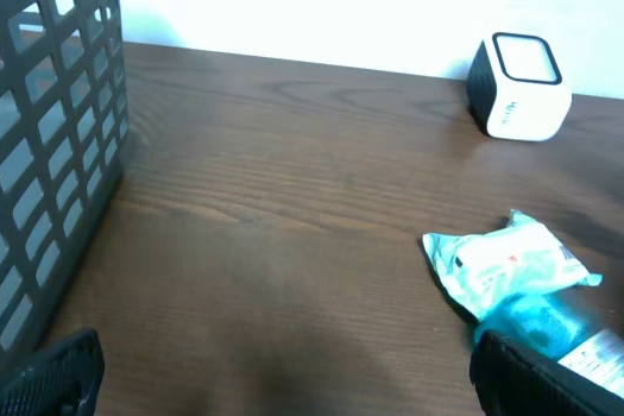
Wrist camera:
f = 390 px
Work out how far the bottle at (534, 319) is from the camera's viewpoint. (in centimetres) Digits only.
23.5
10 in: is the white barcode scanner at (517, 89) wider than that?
Nope.
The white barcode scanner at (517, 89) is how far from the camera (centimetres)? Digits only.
41.7
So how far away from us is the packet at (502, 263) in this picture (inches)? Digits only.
10.8
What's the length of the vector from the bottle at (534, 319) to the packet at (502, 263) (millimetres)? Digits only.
49
